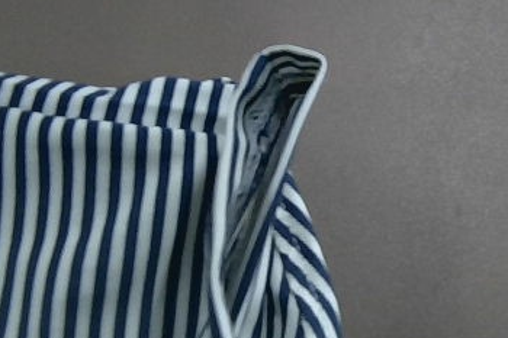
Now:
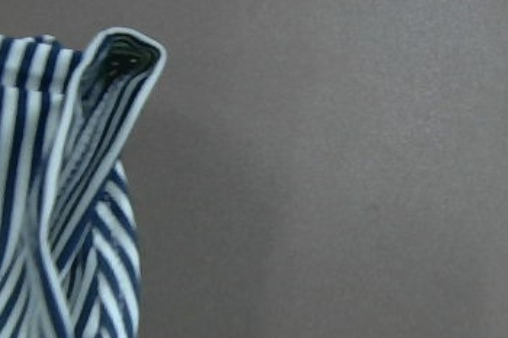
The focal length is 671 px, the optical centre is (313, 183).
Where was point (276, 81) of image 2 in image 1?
[452, 113]
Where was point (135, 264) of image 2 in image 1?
[336, 310]
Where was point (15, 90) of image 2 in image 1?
[205, 135]
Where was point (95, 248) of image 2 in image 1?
[293, 295]
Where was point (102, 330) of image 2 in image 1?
out of view
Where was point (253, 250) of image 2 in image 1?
[450, 291]
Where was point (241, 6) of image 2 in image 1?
[407, 40]
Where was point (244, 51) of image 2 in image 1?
[416, 85]
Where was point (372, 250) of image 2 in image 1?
out of view
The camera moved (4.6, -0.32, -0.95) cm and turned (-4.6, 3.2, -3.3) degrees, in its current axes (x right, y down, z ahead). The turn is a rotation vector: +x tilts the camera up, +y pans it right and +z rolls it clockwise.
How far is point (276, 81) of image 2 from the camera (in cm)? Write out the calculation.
In image 1: (452, 113)
Lens distortion: small
With the camera's turn undone = (452, 113) rotated by (4.6, -3.2, 3.3) degrees = (420, 66)
Disparity in x = 420 - 276 = 144 px
Pixels from centre = 420 - 313 = 107 px
Depth = (focal length · move right - pixels from centre · move ahead) / disparity = (671 · 4.6 - 107 · (-0.95)) / 144 = (3086.6 - (-101.65)) / 144 = 3188.25 / 144 = 22.1 cm
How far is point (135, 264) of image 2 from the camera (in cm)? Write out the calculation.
In image 1: (336, 310)
Lens distortion: small
With the camera's turn undone = (336, 310) rotated by (4.6, -3.2, 3.3) degrees = (293, 255)
Disparity in x = 293 - 135 = 158 px
Pixels from centre = 293 - 313 = -20 px
Depth = (focal length · move right - pixels from centre · move ahead) / disparity = (671 · 4.6 - (-20) · (-0.95)) / 158 = (3086.6 - 19) / 158 = 3067.6 / 158 = 19.4 cm
